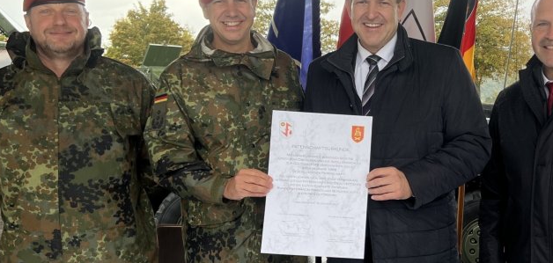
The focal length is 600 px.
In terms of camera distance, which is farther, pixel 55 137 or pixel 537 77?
pixel 55 137

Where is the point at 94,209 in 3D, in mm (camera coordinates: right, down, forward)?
(-784, 339, 2628)

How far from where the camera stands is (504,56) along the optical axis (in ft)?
71.2

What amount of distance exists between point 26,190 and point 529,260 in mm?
2064

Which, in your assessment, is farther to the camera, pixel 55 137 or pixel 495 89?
pixel 495 89

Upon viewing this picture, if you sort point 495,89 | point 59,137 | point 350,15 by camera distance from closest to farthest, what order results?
point 350,15 → point 59,137 → point 495,89

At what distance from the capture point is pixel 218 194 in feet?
6.90

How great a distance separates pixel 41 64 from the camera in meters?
2.66

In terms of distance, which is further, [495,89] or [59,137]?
[495,89]

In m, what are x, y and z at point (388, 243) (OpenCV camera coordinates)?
(0.37, 0.37, 1.97)

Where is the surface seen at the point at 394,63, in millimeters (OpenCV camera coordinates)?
(406, -234, 2044)

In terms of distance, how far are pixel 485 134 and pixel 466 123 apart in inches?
3.5

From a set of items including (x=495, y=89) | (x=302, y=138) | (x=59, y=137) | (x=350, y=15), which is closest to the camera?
(x=302, y=138)

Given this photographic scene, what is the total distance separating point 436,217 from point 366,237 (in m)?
0.25

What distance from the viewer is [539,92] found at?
6.91 feet

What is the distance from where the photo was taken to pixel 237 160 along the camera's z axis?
90.8 inches

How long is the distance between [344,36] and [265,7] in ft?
58.0

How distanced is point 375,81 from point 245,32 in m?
0.60

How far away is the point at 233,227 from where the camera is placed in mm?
2319

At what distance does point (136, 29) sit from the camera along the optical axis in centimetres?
2510

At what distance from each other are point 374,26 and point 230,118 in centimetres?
65

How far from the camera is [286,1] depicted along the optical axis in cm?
434

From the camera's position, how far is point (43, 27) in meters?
2.62
